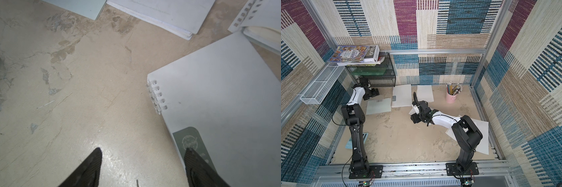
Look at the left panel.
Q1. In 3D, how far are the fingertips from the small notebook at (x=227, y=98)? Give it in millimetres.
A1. Roughly 137 millimetres.

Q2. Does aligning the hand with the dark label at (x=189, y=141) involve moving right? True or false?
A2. True

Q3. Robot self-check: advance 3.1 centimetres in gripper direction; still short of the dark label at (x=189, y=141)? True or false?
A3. True

